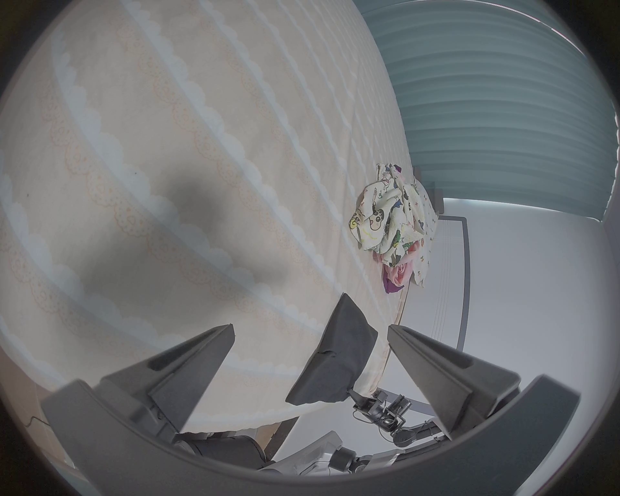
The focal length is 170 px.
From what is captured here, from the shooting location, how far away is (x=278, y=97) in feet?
0.474

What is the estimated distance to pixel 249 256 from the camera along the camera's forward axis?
0.148 m

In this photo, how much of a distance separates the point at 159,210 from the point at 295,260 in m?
0.144

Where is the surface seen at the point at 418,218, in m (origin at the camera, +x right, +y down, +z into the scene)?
(0.291, -0.079, 0.394)

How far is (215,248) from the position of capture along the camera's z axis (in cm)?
12.4

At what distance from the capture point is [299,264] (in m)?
0.203

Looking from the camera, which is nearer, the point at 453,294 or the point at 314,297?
the point at 314,297

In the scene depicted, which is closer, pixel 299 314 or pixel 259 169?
pixel 259 169

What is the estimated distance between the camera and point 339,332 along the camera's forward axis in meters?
0.277

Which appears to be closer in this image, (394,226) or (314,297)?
(314,297)

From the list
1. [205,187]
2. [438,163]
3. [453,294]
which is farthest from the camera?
[438,163]

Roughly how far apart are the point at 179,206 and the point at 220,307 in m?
0.087

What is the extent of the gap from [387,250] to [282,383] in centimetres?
34.4

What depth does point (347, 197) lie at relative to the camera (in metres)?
0.281

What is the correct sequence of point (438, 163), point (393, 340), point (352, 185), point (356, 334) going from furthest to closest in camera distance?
point (438, 163) → point (356, 334) → point (352, 185) → point (393, 340)

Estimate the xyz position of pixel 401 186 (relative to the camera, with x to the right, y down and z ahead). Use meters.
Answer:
(0.239, -0.162, 0.386)

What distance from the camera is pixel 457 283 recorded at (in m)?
0.895

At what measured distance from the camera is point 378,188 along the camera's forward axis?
0.355 meters

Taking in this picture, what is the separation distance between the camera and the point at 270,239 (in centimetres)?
16.6

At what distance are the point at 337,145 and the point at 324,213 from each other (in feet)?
0.396

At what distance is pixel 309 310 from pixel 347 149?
27.4 cm

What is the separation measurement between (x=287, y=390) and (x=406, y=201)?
0.473 m

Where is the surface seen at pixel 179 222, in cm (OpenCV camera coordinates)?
(-9.1, -1.8, 10.0)
